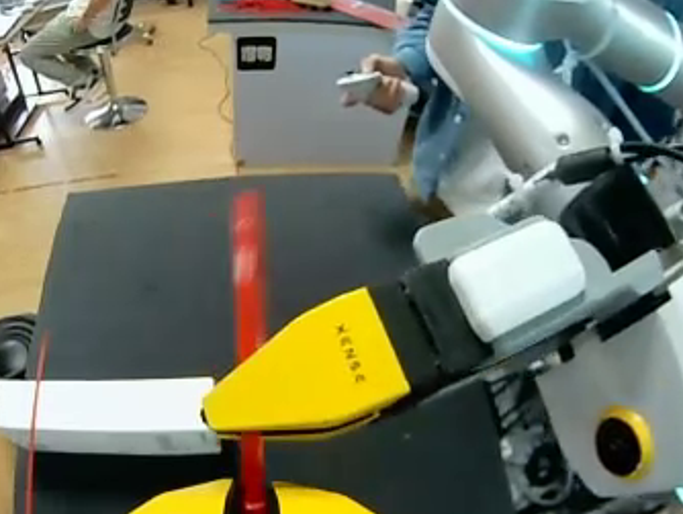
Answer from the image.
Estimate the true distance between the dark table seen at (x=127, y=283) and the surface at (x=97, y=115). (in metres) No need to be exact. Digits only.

2.12

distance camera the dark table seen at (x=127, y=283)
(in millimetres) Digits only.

638

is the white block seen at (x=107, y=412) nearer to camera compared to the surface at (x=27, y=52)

yes

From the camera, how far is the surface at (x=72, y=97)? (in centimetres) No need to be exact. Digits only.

227

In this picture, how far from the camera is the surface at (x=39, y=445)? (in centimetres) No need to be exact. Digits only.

42

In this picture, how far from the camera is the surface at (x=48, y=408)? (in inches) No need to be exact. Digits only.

15

